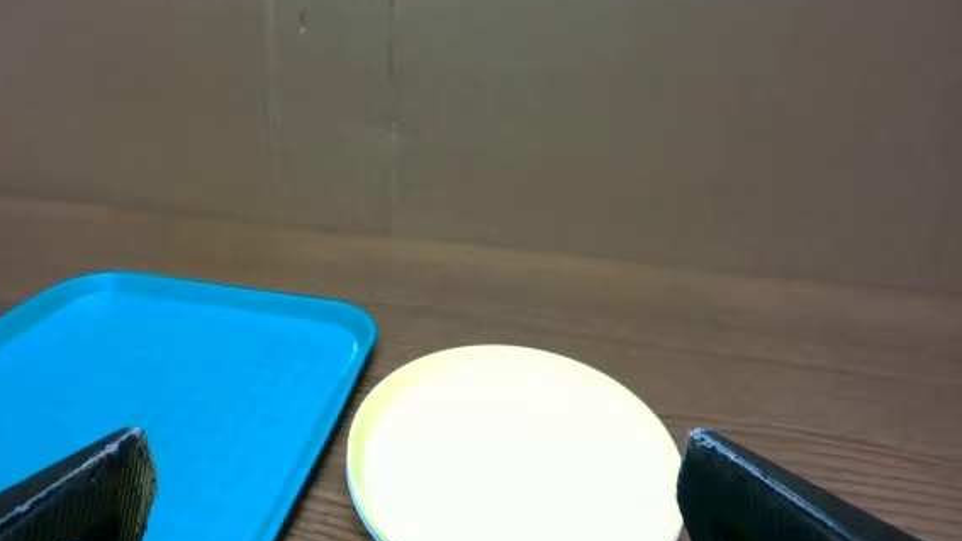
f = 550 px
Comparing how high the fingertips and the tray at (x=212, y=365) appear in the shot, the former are lower.
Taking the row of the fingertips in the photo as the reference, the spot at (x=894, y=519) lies below it.
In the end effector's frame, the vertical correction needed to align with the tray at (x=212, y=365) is 17.8 centimetres down.
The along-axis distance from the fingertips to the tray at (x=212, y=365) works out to 27.2 centimetres.
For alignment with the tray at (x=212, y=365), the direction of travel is left.
